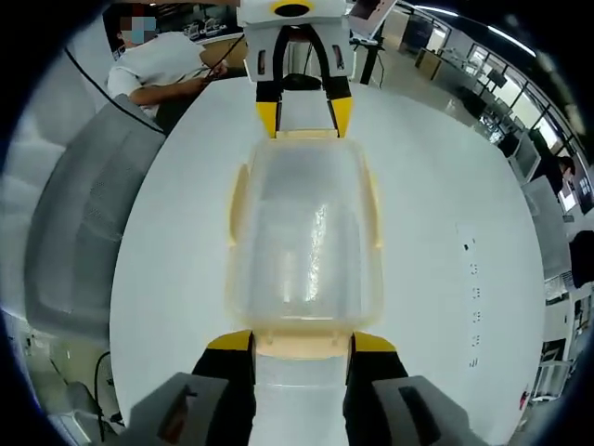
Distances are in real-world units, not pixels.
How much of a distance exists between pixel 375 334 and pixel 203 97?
0.618 metres

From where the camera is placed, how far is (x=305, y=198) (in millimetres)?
204

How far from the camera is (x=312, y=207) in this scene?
0.659 ft

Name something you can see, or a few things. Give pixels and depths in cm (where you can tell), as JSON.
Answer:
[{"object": "person", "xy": [162, 65]}, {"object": "container", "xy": [304, 232], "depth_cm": 19.3}]

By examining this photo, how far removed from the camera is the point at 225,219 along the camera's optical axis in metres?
0.247

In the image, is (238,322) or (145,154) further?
(145,154)

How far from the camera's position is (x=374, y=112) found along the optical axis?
36.1cm

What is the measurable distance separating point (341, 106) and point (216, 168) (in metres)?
0.213

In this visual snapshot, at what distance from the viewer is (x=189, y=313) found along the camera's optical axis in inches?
7.90

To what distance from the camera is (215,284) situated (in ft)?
0.710

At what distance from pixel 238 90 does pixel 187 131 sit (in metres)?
0.184

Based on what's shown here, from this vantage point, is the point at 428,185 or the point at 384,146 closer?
the point at 428,185

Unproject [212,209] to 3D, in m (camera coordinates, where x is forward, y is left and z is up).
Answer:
(0.251, 0.120, 0.040)

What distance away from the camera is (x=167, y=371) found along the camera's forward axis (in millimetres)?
168

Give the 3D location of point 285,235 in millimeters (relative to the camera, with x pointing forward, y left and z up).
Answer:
(194, 13, 3)

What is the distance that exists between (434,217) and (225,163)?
35.5 centimetres

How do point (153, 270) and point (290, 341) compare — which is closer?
point (290, 341)

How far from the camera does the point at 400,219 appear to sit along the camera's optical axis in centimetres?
26.0
